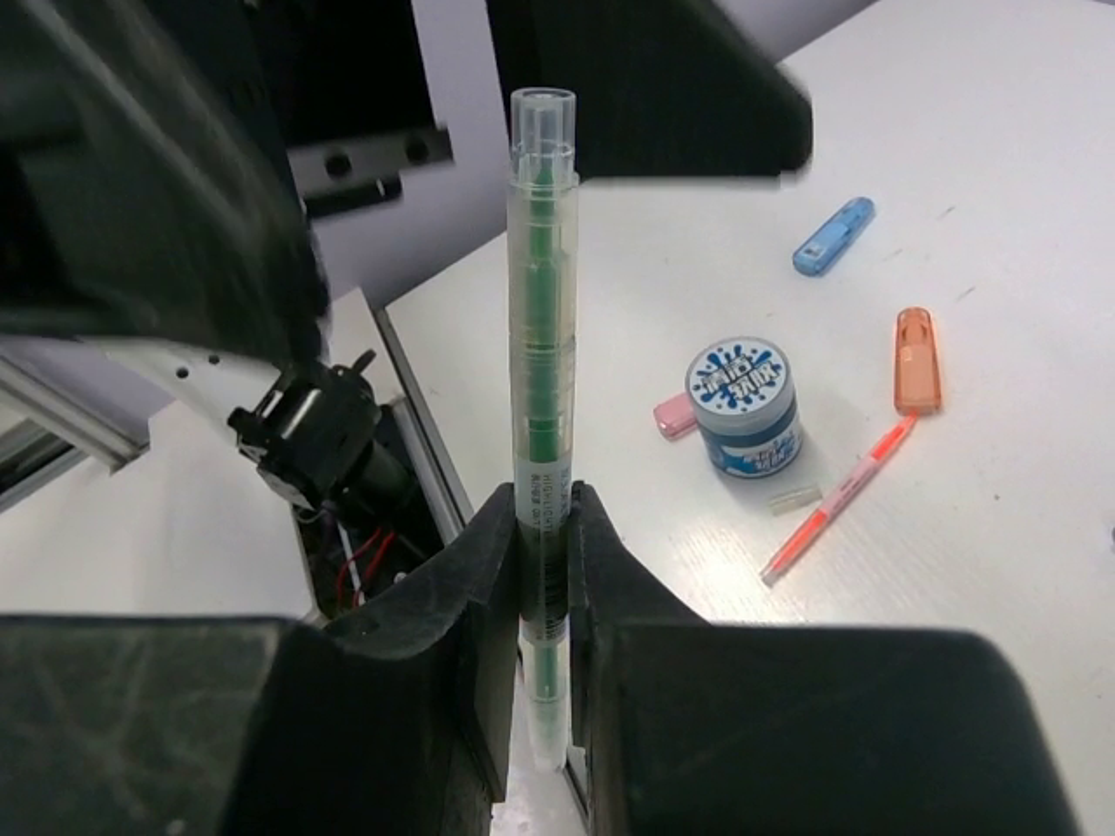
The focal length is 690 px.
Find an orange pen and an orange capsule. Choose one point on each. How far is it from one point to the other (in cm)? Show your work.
Orange pen: at (795, 547), depth ≈ 40.8 cm
Orange capsule: at (915, 347), depth ≈ 44.6 cm
Gap across the image ≈ 15.4 cm
Depth gap = 44.6 - 40.8 = 3.8 cm
Total distance = √(gap across the image² + depth gap²) = √(15.4² + 3.8²) = 15.9 cm
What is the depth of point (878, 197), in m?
0.553
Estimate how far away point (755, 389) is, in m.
0.404
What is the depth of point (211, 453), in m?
0.665
